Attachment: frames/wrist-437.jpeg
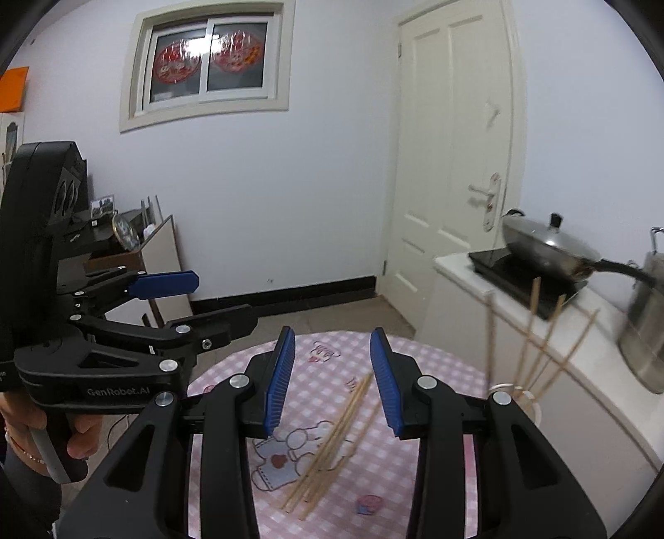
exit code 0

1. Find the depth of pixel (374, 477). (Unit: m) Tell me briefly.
Pixel (374, 477) appears at a camera distance of 0.23 m.
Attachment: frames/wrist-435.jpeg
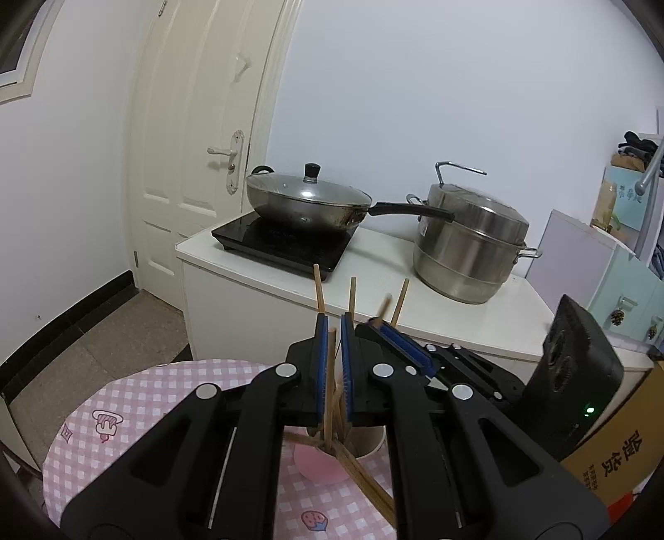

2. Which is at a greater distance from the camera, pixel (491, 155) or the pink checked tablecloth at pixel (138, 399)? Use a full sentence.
From the camera's viewpoint, the farther of pixel (491, 155) and the pink checked tablecloth at pixel (138, 399) is pixel (491, 155).
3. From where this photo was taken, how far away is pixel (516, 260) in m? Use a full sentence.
Seen from the camera, pixel (516, 260) lies at a depth of 0.49 m.
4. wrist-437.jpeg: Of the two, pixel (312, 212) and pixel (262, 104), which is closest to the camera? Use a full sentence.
Of pixel (312, 212) and pixel (262, 104), nearest the camera position is pixel (262, 104).
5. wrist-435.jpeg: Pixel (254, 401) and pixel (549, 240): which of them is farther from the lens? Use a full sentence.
Out of pixel (254, 401) and pixel (549, 240), the one further from the camera is pixel (549, 240).
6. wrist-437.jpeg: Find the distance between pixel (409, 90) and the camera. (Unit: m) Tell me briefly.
The camera is separated from pixel (409, 90) by 1.22 m.
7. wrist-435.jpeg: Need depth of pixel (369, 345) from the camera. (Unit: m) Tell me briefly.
The camera sees pixel (369, 345) at a depth of 0.10 m.
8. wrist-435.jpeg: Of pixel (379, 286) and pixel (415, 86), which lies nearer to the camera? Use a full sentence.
Comparing pixel (379, 286) with pixel (415, 86), the nearer to the camera is pixel (379, 286).
